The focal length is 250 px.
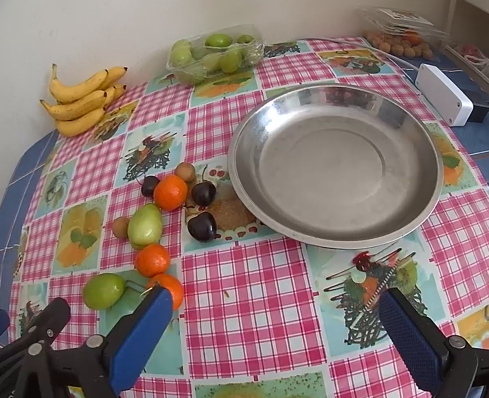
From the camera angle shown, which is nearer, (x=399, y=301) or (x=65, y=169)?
(x=399, y=301)

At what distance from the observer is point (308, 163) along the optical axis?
278mm

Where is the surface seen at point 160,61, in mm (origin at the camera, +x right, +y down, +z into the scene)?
(-203, -322, 496)

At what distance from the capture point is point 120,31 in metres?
0.419

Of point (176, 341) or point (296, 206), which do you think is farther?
point (296, 206)

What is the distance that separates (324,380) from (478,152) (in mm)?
350

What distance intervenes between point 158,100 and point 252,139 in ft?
0.871

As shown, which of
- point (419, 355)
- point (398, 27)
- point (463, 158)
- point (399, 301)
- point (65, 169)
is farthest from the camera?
point (65, 169)

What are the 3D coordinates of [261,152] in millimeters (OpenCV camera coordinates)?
(20, -56, 296)

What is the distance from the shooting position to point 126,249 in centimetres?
27.4

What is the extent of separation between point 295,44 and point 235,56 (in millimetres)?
159

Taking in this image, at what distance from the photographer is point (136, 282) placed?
24.7 centimetres

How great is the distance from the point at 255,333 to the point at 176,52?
46.9 centimetres

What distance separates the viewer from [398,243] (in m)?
0.202

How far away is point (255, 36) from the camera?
437mm

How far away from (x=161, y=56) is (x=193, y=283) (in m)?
0.507

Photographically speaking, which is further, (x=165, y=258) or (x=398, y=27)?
(x=398, y=27)

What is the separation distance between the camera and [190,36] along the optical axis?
0.460 meters

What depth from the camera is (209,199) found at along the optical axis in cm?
27.0

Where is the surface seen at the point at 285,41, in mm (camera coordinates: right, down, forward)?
(80, -358, 476)

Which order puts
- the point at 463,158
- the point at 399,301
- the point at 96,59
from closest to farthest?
the point at 399,301 → the point at 463,158 → the point at 96,59

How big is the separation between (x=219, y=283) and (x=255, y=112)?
0.667 feet

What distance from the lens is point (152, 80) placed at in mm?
515
